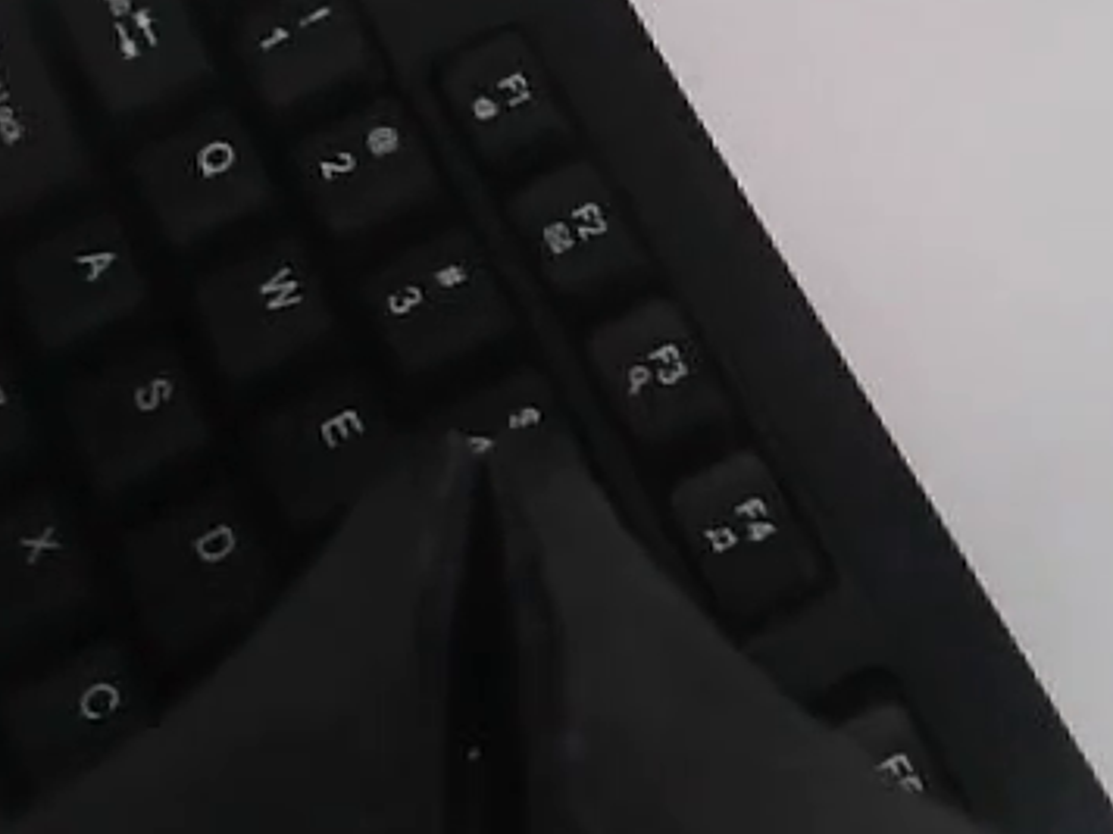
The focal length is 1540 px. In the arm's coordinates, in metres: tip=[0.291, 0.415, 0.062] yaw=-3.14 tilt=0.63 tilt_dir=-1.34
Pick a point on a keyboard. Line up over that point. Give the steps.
Keyboard: at (26, 329)
Where the gripper would land: (552, 617)
Gap right in the image ≈ -0.066 m
Gap up in the image ≈ 0.034 m
Image right, in the arm's axes = (cos(yaw), sin(yaw)) = (cos(-3.14), sin(-3.14)) = (-1.000, -0.002)
Image up, in the arm's axes = (-sin(yaw), cos(yaw)) = (0.002, -1.000)
Move = gap right × image right + gap up × image up = -0.066 × (-1.000, -0.002) + 0.034 × (0.002, -1.000) = (0.066, -0.034) m
Goal = tip + move = (0.291, 0.415) + (0.066, -0.034) = (0.357, 0.381) m
Distance to move = √(0.066² + (-0.034)²) = 0.074 m
Already lined up (within 0.02 m)? 0.074 ≥ 0.02, so no
